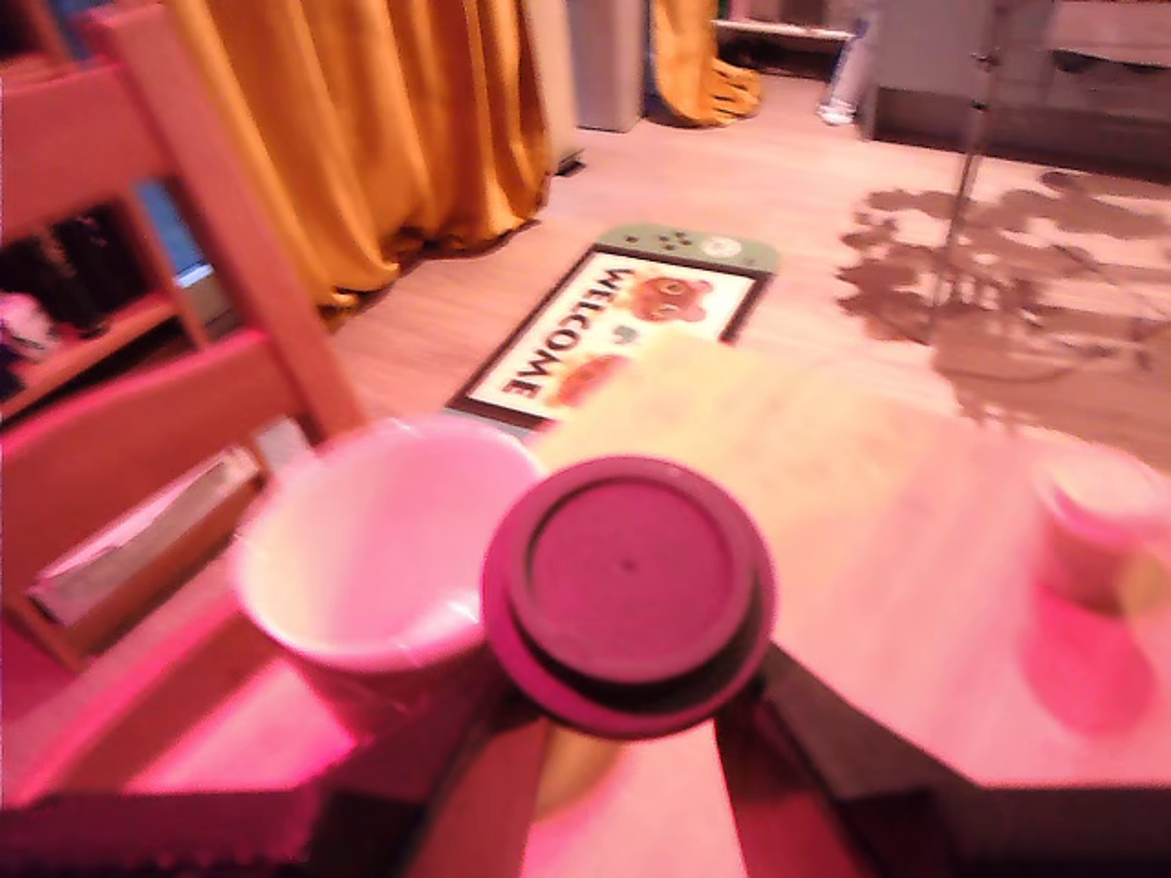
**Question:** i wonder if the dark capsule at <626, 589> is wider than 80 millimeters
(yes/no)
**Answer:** No.

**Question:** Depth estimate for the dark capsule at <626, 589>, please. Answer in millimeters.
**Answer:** 96

